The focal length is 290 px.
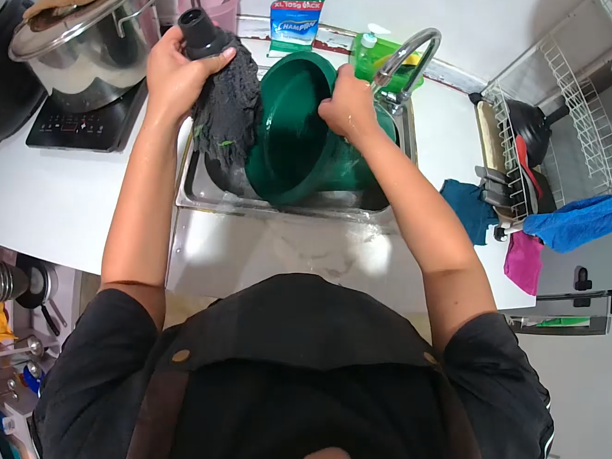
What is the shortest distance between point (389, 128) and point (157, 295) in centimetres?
50.4

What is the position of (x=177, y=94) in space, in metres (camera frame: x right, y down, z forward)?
(-0.121, -0.127, 0.227)

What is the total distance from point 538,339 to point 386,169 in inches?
51.23

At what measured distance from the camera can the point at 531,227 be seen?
15.69 inches

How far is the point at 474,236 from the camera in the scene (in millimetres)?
536

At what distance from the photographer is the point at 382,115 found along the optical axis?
0.536 meters

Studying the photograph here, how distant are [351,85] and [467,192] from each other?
0.375 metres

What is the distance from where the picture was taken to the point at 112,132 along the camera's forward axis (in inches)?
16.37

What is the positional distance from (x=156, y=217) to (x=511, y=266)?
70.1 centimetres

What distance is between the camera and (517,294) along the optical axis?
535 mm

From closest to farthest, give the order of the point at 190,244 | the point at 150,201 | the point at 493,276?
the point at 150,201 < the point at 190,244 < the point at 493,276

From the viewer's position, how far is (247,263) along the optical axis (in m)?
0.464

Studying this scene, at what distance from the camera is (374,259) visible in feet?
1.640

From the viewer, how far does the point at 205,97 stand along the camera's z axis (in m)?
0.294

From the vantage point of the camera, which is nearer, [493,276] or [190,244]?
[190,244]

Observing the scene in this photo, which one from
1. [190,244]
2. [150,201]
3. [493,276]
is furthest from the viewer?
[493,276]

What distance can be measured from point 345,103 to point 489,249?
46.7 centimetres

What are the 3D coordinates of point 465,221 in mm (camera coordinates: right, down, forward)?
(339, -16, 535)

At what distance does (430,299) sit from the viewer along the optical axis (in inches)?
12.36

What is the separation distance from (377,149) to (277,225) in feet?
0.743

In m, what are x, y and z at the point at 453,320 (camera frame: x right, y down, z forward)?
(0.152, 0.095, 0.254)

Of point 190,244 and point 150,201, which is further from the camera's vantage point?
point 190,244
